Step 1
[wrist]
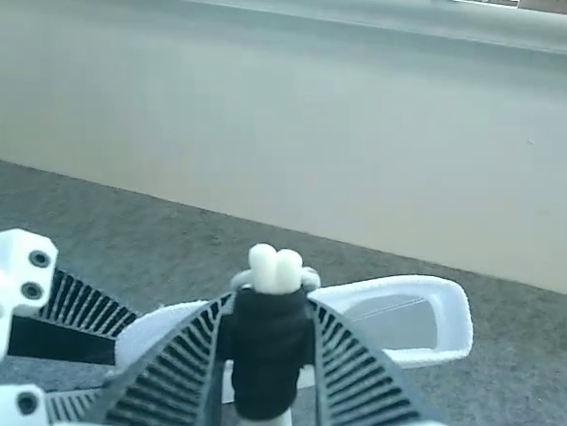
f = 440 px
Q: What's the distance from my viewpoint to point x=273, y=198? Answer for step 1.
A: 21.0 inches
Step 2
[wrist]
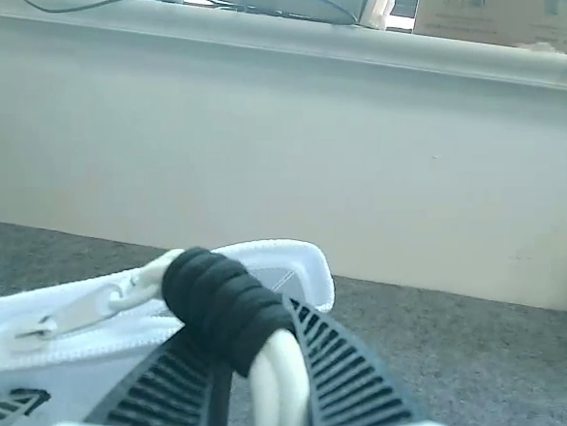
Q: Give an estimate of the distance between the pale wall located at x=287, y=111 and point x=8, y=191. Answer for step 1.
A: 14.9 inches
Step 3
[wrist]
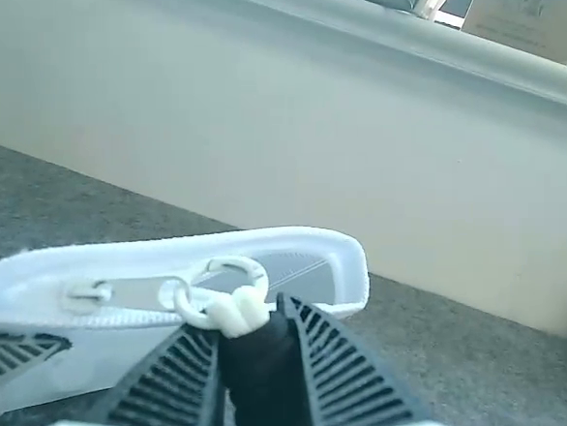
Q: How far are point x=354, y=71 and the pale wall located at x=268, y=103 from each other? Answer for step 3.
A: 3.8 inches
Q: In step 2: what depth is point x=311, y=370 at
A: 3.7 inches
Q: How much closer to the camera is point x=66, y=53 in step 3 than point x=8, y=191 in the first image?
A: 3.7 inches
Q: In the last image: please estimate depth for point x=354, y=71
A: 17.4 inches
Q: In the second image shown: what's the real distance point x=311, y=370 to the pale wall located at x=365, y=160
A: 15.9 inches
